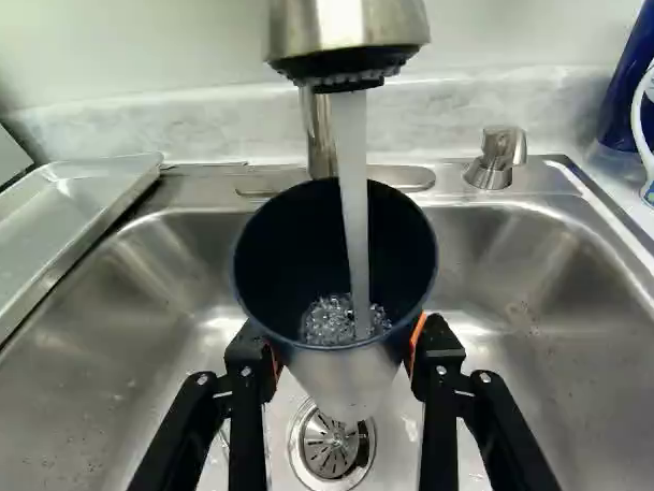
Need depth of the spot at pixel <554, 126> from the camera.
The depth is 33.3 centimeters.
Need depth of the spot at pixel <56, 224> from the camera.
The depth is 35.6 centimeters.
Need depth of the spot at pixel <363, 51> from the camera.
The depth is 6.6 centimeters.
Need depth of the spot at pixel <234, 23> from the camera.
The depth is 33.0 centimeters.
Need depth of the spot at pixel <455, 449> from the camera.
The depth is 8.5 centimeters.
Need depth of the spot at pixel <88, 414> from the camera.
The depth is 27.7 centimeters.
